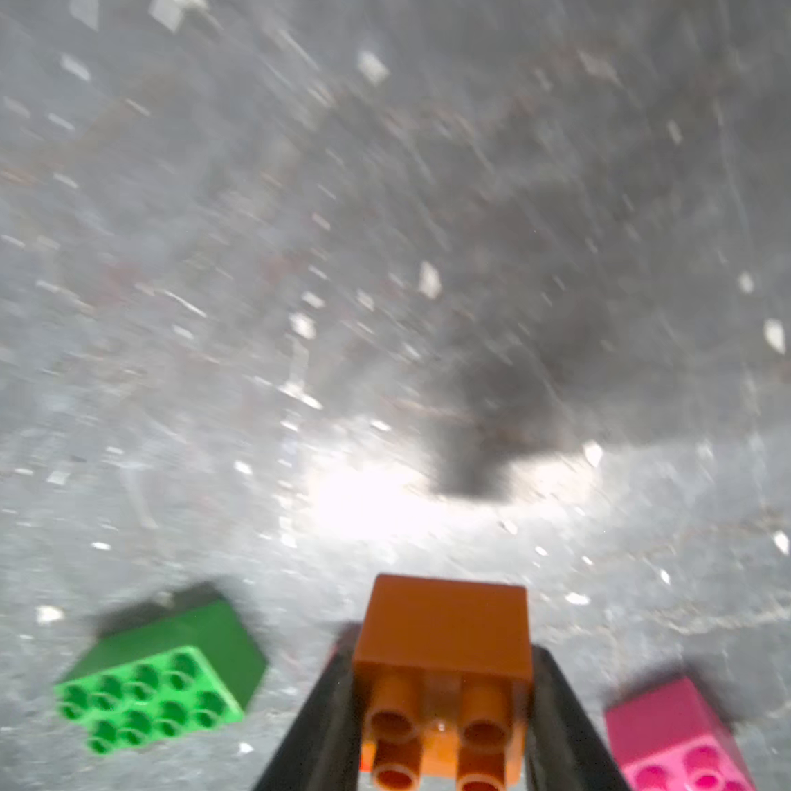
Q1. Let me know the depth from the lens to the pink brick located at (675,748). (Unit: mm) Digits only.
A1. 139

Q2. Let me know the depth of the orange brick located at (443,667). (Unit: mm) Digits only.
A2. 82

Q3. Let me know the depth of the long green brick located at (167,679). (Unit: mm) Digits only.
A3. 149

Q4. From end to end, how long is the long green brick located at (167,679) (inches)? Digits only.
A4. 2.7

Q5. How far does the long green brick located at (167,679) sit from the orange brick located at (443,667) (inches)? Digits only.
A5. 4.6

